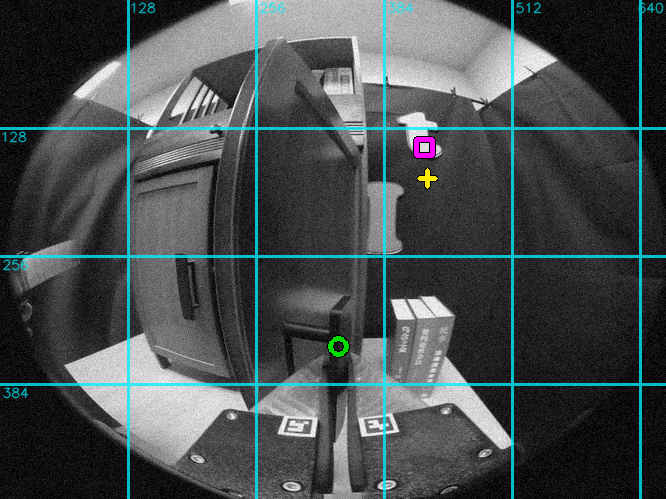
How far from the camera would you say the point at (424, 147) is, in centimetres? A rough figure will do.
82 cm.

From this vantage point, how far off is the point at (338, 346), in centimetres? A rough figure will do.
Approximately 11 cm.

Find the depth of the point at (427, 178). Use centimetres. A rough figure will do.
82 cm, roughly.

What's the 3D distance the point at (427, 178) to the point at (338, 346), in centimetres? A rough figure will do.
It's about 90 cm.

